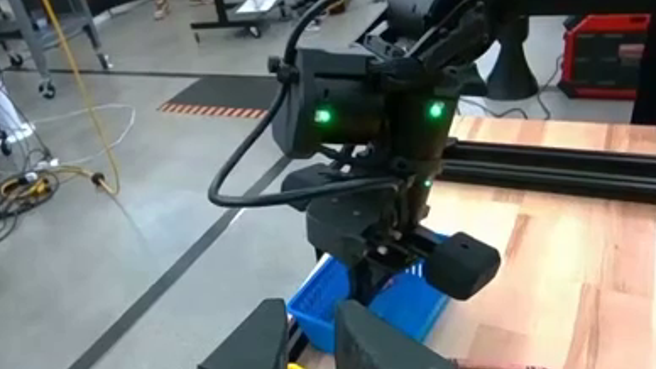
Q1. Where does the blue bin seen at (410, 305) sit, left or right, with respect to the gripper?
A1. right

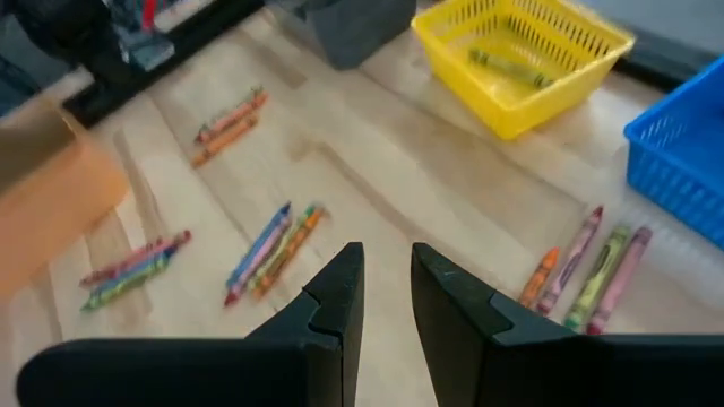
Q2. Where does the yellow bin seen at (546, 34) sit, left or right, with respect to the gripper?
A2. right

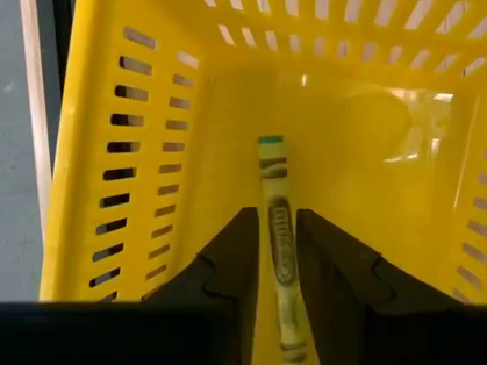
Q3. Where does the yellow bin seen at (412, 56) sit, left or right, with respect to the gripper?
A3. right

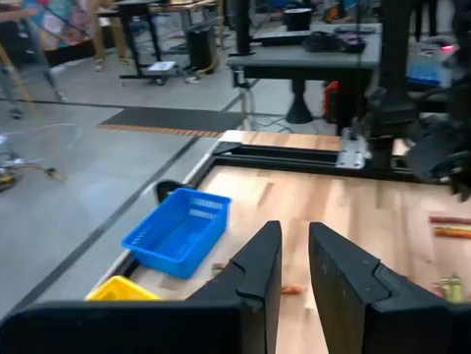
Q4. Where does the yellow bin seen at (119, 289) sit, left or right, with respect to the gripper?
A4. left

